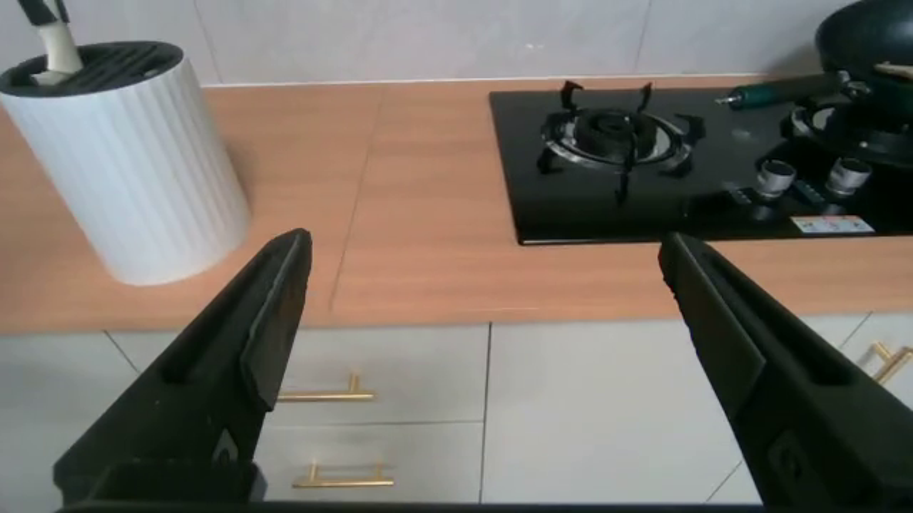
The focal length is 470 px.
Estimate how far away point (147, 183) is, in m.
0.422
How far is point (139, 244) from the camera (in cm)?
45.2
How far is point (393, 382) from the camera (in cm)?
57.1
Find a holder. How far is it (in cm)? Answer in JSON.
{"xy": [127, 157], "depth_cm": 40.3}
